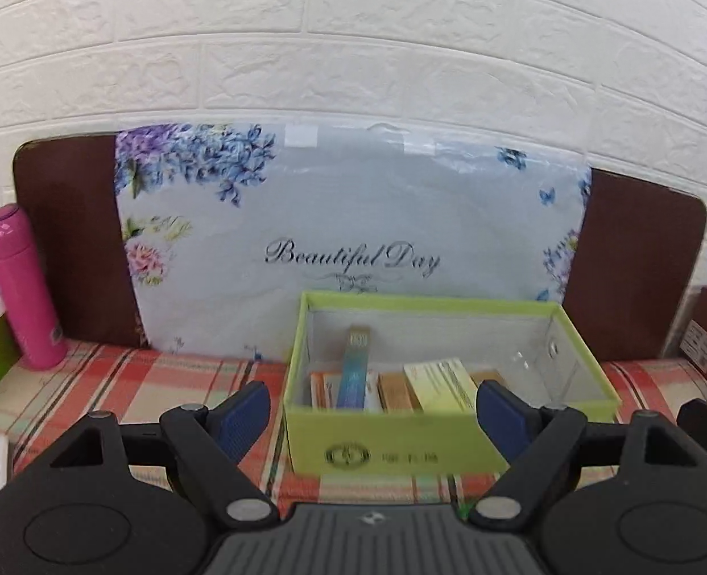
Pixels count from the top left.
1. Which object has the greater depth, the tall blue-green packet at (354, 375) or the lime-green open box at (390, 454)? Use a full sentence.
Measured from the camera, the farther of the tall blue-green packet at (354, 375) and the lime-green open box at (390, 454) is the tall blue-green packet.
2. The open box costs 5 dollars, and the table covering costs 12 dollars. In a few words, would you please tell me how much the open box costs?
5 dollars
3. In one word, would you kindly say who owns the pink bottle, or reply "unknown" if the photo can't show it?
Unknown
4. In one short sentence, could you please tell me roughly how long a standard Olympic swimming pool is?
An Olympic swimming pool is 50 metres long.
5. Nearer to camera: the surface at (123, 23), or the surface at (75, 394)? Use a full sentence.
Of the surface at (123, 23) and the surface at (75, 394), the shallower in depth is the surface at (123, 23).
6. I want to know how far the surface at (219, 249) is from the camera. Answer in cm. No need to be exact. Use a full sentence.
Judging by eye, the surface at (219, 249) is 40 cm from the camera.
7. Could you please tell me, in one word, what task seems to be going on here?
Packing
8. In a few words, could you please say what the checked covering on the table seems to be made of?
Woven fabric
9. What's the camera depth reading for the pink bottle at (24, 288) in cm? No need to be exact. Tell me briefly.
The depth of the pink bottle at (24, 288) is 36 cm.
